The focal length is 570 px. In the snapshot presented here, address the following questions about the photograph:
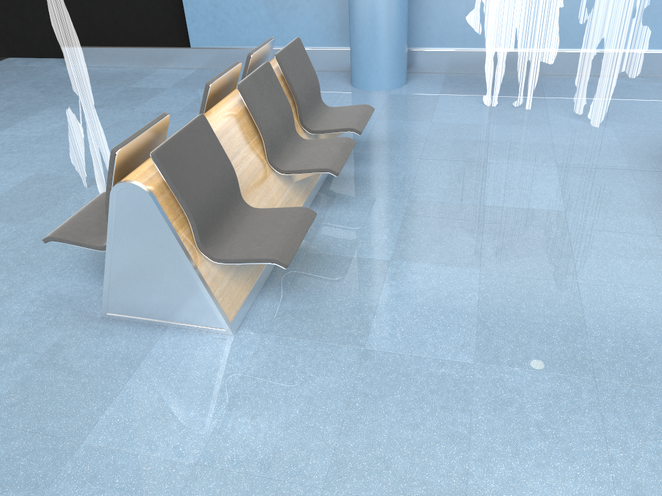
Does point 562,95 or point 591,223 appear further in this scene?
point 562,95

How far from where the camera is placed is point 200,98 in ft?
19.5

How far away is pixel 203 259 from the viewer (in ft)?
8.76

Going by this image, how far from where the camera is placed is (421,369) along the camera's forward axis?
250 centimetres

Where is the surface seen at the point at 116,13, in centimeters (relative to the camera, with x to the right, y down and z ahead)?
(-271, -295, 722)

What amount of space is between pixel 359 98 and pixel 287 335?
11.6 ft

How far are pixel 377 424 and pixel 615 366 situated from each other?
3.51 ft

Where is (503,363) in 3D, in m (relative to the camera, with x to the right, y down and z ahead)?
(0.76, 0.51, 2.50)

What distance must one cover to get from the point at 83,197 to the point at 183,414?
2.35 meters

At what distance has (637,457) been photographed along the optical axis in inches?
81.7

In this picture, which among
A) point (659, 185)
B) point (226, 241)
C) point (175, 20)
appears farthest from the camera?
point (175, 20)

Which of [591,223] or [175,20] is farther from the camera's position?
[175,20]

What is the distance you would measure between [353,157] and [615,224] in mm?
1931

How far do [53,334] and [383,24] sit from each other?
415 cm

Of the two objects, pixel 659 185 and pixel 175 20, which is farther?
pixel 175 20

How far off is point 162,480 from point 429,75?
5202mm

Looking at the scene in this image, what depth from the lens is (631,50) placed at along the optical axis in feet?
14.0

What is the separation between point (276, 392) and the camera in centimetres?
243

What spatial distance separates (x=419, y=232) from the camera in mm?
3473

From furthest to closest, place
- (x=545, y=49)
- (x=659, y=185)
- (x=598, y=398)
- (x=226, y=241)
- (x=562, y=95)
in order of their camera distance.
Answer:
(x=562, y=95) > (x=545, y=49) > (x=659, y=185) > (x=226, y=241) > (x=598, y=398)

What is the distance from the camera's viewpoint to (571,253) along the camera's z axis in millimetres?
3198

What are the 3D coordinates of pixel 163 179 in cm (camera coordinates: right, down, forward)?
(-74, -30, 253)

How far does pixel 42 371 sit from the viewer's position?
2614 millimetres
